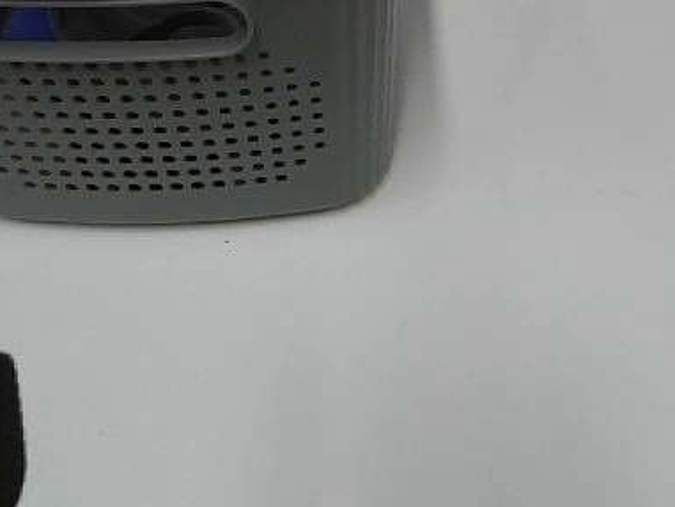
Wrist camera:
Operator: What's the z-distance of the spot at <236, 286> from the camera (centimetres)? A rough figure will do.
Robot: 43 cm
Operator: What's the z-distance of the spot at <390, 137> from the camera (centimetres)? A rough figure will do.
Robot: 46 cm
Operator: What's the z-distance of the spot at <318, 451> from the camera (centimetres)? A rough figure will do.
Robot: 38 cm
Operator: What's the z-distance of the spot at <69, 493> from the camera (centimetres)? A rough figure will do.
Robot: 38 cm
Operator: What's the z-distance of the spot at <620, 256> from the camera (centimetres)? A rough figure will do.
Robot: 43 cm
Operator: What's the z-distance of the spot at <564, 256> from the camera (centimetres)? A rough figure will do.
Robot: 43 cm
